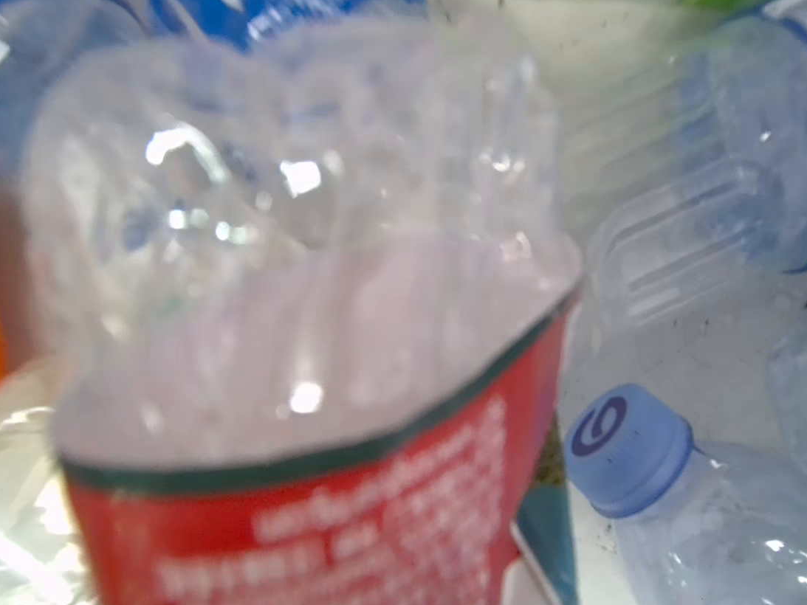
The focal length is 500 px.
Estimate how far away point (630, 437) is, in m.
0.125
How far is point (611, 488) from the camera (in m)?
0.123
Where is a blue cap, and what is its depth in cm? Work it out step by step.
Location: (629, 440)
Endpoints: (583, 493), (668, 407)
Size in the image = sqrt((668 - 583)**2 + (493 - 407)**2) = 121 px
Physical size ~ 2.9 cm
Distance from the camera = focal length * physical size / size in the image = 500 * 2.9 / 121 = 12.0 cm
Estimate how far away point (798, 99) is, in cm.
10.6
